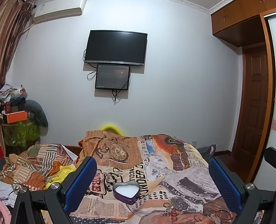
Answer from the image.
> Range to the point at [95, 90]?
61.0 in
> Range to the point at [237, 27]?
44.2 in
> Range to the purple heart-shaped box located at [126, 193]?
15.7 in
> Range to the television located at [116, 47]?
56.8 in
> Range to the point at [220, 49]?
66.3 in
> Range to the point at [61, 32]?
53.4 in
